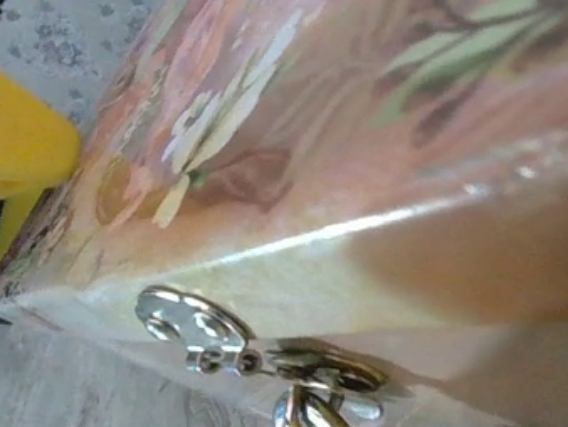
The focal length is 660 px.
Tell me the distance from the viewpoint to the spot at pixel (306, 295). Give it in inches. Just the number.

2.7

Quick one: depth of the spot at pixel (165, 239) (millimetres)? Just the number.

88

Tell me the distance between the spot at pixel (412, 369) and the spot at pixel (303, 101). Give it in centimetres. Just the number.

3.6

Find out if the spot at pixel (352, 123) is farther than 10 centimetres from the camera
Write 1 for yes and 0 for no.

0

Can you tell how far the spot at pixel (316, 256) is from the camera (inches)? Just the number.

2.4

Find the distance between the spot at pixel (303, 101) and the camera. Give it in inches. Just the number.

2.9

